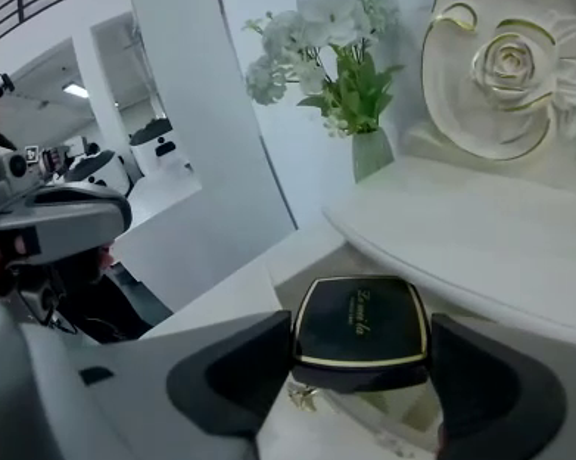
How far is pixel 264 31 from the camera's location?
14.5cm

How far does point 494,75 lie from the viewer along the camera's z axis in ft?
0.28

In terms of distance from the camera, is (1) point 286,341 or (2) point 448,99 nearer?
(1) point 286,341

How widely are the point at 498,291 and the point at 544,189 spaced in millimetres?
118

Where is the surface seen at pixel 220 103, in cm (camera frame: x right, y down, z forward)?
(-22.7, -37.7, 64.3)

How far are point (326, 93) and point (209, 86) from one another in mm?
609

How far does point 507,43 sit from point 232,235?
0.84 m

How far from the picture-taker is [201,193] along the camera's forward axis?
0.73 metres

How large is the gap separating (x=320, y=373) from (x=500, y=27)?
245mm

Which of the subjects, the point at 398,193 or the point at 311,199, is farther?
the point at 311,199

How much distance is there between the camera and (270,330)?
0.10 meters

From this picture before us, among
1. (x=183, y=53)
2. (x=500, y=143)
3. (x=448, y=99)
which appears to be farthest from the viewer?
(x=183, y=53)

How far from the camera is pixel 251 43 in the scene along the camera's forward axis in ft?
1.55

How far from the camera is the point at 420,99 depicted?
0.18 meters

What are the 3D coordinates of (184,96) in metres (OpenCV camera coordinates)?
(-0.323, -0.373, 0.595)

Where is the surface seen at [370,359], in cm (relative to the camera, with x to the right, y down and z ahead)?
(3.6, 6.4, 9.6)

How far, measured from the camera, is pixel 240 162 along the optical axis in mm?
741

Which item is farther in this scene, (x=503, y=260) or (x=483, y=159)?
(x=483, y=159)

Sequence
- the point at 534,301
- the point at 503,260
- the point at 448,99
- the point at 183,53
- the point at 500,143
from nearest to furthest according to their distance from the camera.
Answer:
1. the point at 534,301
2. the point at 503,260
3. the point at 500,143
4. the point at 448,99
5. the point at 183,53

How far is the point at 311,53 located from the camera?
129 millimetres

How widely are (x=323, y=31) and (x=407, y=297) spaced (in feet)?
0.58

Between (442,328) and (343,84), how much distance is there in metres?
0.20

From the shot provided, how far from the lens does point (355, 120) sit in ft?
0.60
